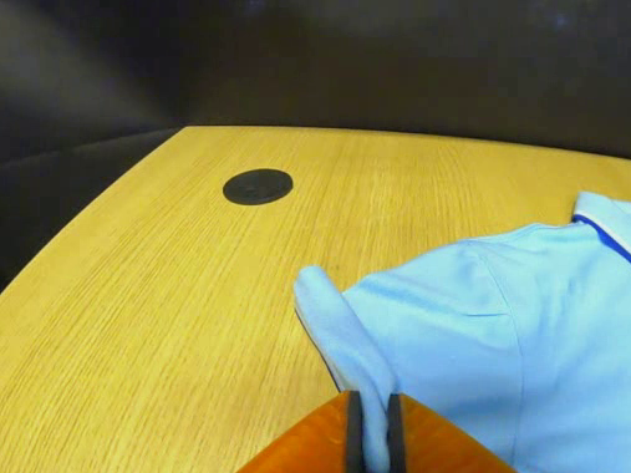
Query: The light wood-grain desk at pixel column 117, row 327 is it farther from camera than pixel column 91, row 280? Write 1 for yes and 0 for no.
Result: 0
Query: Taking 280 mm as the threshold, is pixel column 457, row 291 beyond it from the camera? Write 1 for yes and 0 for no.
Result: 0
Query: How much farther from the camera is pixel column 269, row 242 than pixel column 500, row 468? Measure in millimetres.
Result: 155 mm
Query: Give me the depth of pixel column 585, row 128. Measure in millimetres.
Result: 323 mm
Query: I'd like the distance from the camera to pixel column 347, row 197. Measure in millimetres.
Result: 278 mm
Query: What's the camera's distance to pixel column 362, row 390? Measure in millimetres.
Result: 139 mm
